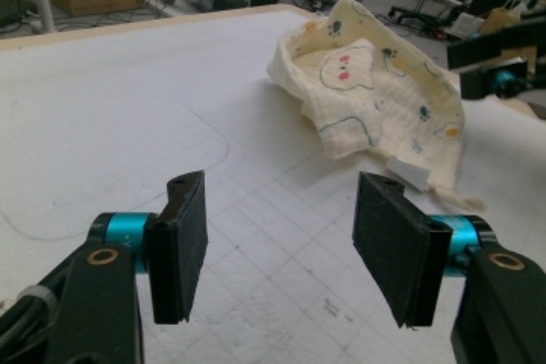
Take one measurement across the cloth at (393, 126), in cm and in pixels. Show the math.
Actual span ≈ 18.8 cm
Edge pixels: (319, 20), (445, 200)
Apparent span = √((445 - 319)² + (200 - 20)²) = 220 px
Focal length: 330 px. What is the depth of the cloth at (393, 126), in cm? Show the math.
Distance = focal length × actual span / apparent span = 330 × 18.8 / 220 = 28.2 cm
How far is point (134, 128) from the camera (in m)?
0.240
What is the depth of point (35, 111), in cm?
23.7
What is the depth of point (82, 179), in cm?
19.7
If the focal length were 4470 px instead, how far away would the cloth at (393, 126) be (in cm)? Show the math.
Distance = focal length × actual span / apparent span = 4470 × 18.8 / 220 = 382.0 cm
